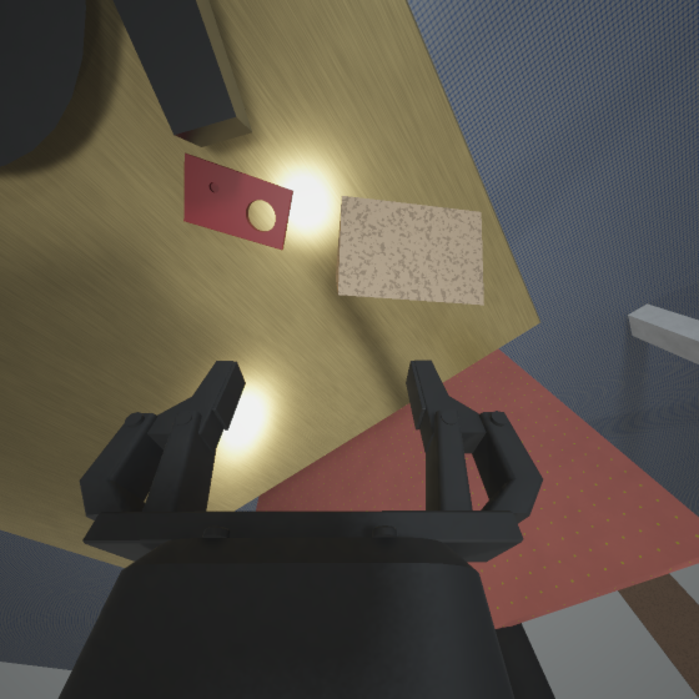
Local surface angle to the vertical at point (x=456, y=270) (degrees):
54
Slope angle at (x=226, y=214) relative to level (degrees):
0
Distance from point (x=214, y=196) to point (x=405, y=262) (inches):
6.2
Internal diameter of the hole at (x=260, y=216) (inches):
0.9
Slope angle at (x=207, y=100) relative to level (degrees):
0
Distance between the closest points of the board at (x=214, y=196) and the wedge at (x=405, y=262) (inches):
1.5
